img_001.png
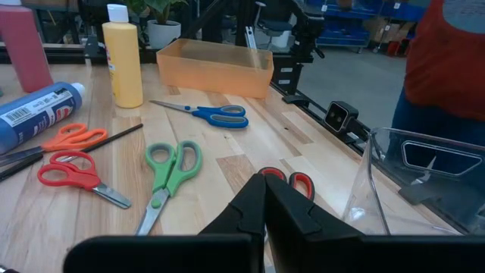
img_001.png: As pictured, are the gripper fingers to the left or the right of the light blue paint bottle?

right

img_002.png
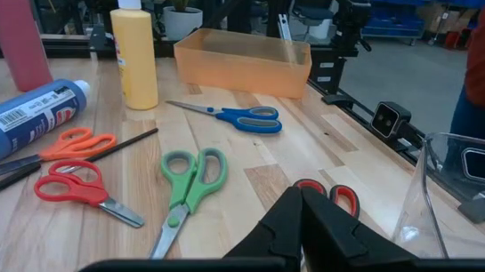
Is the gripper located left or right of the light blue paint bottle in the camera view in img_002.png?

right

